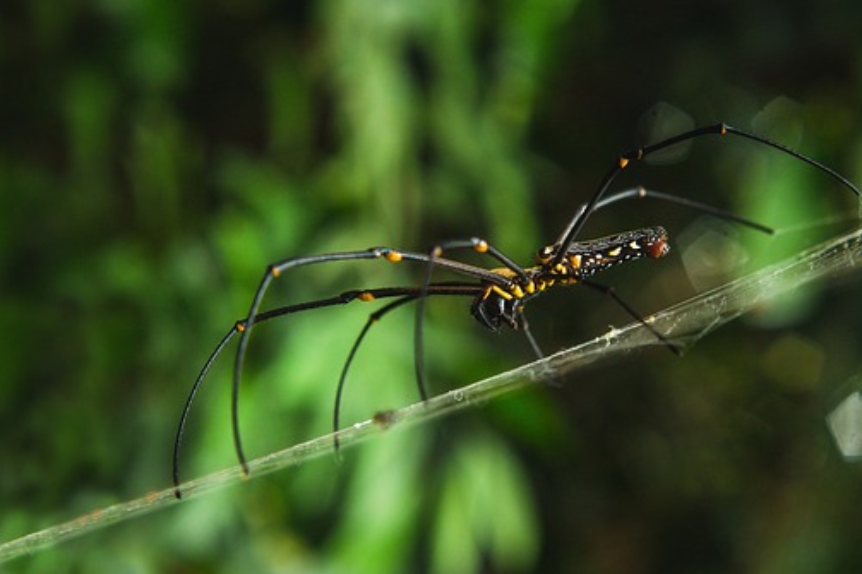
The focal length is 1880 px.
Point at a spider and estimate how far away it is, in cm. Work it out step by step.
Pixel: (487, 283)
Endpoints: (184, 406), (811, 160)
Size in the image = sqrt((811 - 184)^2 + (406 - 160)^2) = 674 px
Physical size: about 13.0 cm
Depth = focal length * physical size / size in the image = 1880 * 13.0 / 674 = 36.3 cm
